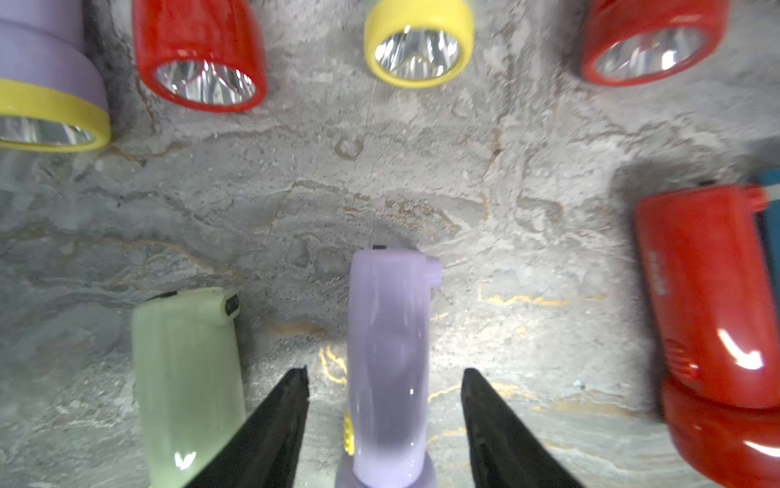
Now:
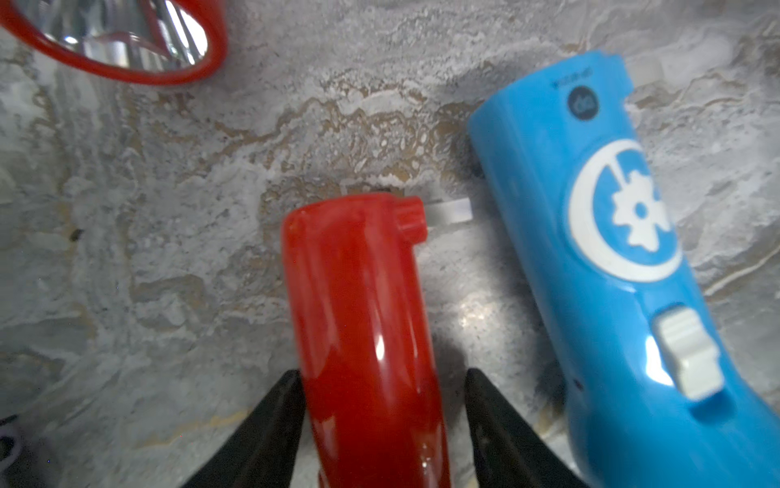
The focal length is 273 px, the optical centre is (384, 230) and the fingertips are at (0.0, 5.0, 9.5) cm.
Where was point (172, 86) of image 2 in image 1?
[588, 83]
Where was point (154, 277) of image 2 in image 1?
[534, 195]
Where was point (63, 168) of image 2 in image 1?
[505, 108]
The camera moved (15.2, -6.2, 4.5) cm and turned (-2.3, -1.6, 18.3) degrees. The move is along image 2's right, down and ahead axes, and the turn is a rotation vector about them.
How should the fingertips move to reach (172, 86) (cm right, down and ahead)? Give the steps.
Match in image 1: (588, 83)
Lens distortion: small
With the camera's turn undone = (588, 83) rotated by (2.3, 1.6, -18.3) degrees = (544, 4)
Parallax in x = 544 - 172 = 372 px
Pixels from centre = 544 - 384 = 160 px
Depth = (focal length * move right - pixels from centre * move ahead) / parallax = (273 * 15.2 - 160 * 4.5) / 372 = (4149.6 - 720) / 372 = 3429.6 / 372 = 9.2 cm
Right of the camera ≈ -7.2 cm
Down from the camera ≈ -4.5 cm
Offset = (right, down, depth) - fingertips = (-7.2, -4.5, 9.2) - (0.0, 5.0, 9.5) = (-7.2, -9.5, -0.3) cm
If I closed now, would that point be between the fingertips? no
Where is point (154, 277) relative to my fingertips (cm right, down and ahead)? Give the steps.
Match in image 1: (534, 195)
Lens distortion: small
With the camera's turn undone = (534, 195) rotated by (2.3, 1.6, -18.3) degrees = (525, 136)
Parallax in x = 525 - 154 = 371 px
Pixels from centre = 525 - 384 = 141 px
Depth = (focal length * move right - pixels from centre * move ahead) / parallax = (273 * 15.2 - 141 * 4.5) / 371 = (4149.6 - 634.5) / 371 = 3515.1 / 371 = 9.5 cm
Right of the camera = (x - centre x) * depth / focal length = (154 - 384) * 9.5 / 273 = -8.0 cm
Down from the camera = (y - centre y) * depth / focal length = (277 - 230) * 9.5 / 273 = 1.6 cm
Offset = (right, down, depth) - fingertips = (-8.0, 1.6, 9.5) - (0.0, 5.0, 9.5) = (-8.0, -3.4, 0.0) cm
If I closed now, would that point be between the fingertips? no
